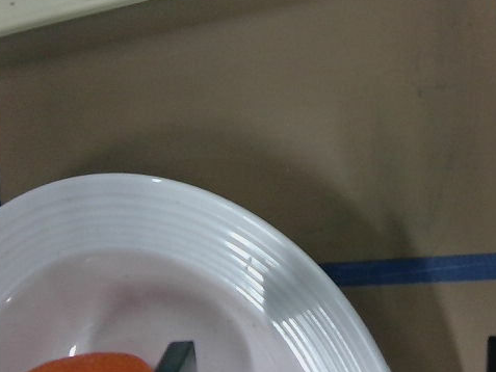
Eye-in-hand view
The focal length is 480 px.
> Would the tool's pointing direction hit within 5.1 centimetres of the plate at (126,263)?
No
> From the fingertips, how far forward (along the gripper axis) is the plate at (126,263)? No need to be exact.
Approximately 4 centimetres
